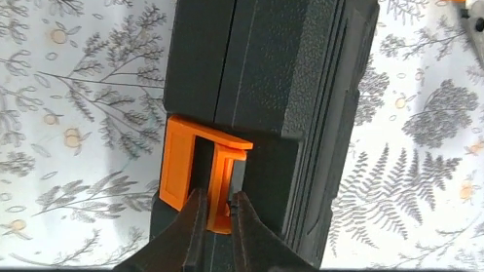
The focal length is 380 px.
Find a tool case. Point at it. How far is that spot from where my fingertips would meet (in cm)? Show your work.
Where the fingertips would meet: pixel (218, 197), depth ~ 14.9 cm
Tool case: pixel (277, 9), depth ~ 13.3 cm
Ahead = object depth - fingertip depth = 13.3 - 14.9 = -1.6 cm
Right of the fingertips ~ 2.1 cm
Down from the fingertips ~ -6.8 cm
Total distance = sqrt(ahead**2 + right**2 + down**2) = sqrt((-1.6)**2 + 2.1**2 + (-6.8)**2) = 7.3 cm
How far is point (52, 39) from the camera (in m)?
0.239
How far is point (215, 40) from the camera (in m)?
0.143
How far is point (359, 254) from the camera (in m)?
0.346
